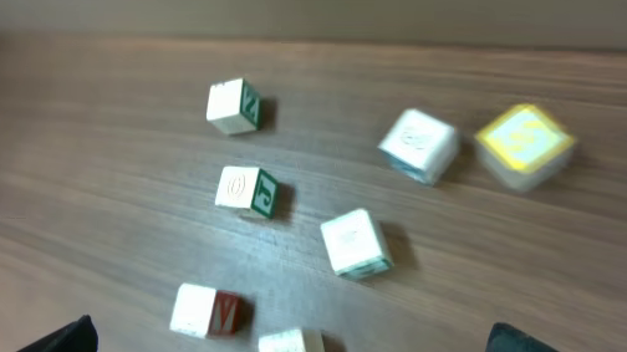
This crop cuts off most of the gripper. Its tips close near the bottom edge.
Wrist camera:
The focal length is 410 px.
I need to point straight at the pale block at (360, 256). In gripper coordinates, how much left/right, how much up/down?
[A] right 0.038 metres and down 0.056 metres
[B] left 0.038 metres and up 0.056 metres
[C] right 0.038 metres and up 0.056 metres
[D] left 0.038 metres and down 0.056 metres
A
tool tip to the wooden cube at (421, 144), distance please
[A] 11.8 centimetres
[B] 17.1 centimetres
B
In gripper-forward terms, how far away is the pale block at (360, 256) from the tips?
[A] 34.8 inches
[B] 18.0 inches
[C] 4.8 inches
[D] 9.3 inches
C
